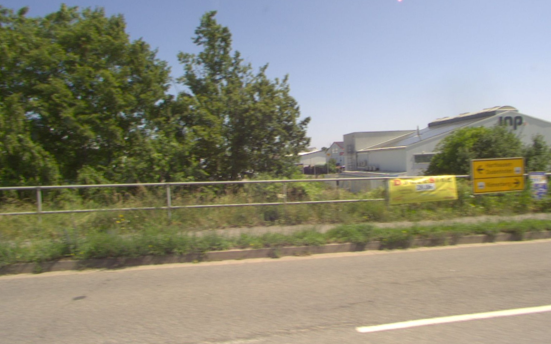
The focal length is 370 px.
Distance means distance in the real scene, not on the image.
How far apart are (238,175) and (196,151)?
1.63 metres

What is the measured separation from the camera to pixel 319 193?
1062cm

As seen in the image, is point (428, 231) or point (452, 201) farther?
point (452, 201)

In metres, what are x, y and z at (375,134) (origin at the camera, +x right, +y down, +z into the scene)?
(17.41, -6.35, 63.65)

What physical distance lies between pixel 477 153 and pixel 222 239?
21784 millimetres

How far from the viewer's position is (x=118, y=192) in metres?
11.4

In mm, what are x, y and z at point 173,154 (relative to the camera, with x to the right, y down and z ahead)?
(-3068, -507, 11377)

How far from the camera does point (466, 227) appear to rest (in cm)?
780

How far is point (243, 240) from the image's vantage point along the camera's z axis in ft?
23.4

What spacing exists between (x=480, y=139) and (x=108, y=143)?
2305 cm

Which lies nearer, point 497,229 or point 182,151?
point 497,229

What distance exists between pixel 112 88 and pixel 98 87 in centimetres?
66

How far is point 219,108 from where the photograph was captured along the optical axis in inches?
472

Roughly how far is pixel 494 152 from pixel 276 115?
17508 mm

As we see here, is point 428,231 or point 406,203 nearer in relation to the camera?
point 428,231

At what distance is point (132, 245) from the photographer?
21.7 feet

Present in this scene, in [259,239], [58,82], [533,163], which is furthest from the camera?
[533,163]

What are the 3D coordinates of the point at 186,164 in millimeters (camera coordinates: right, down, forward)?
(-3167, -256, 13487)

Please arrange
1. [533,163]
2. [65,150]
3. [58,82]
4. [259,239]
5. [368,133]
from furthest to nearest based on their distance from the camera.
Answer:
[368,133]
[533,163]
[65,150]
[58,82]
[259,239]

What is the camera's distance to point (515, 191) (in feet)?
35.8

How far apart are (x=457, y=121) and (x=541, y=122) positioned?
11.4 m

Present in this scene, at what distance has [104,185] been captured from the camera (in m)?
11.7

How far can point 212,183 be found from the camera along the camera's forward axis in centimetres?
1189
